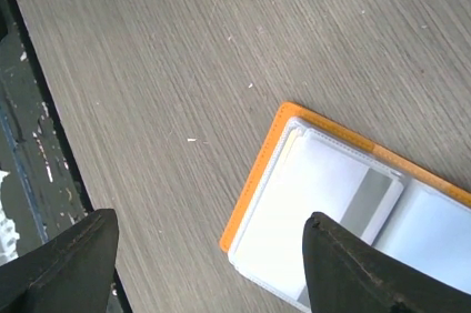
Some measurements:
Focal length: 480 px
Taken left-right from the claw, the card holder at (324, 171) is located 5.9 cm to the right.
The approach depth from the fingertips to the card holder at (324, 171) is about 7.4 cm.
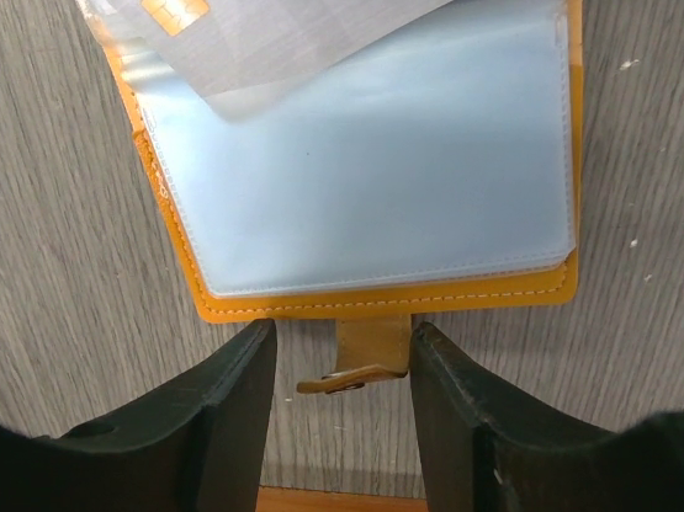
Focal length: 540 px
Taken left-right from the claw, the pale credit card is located 1.5 cm to the left.
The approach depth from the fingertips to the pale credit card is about 1.9 cm.
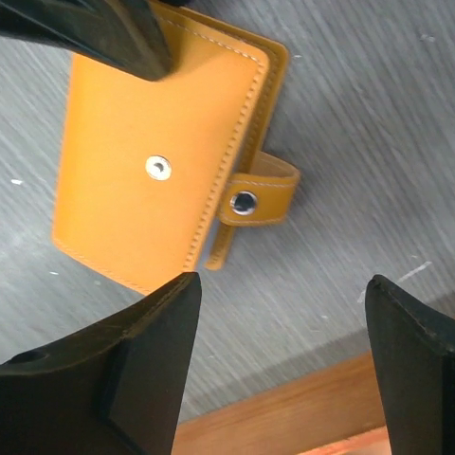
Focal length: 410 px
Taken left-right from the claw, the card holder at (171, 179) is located 3.9 cm to the left.
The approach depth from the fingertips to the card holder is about 2.8 cm.
